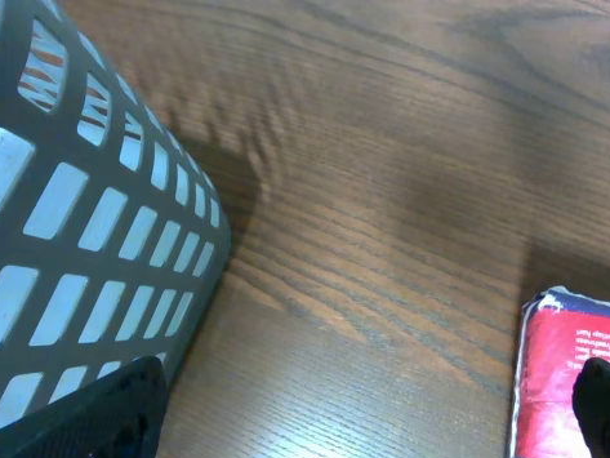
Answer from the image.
Sideways distance, fingertips to the large grey plastic basket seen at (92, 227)? 10 cm to the left
Along the gripper's forward direction, how far do the fingertips have left to the large grey plastic basket? 7 cm
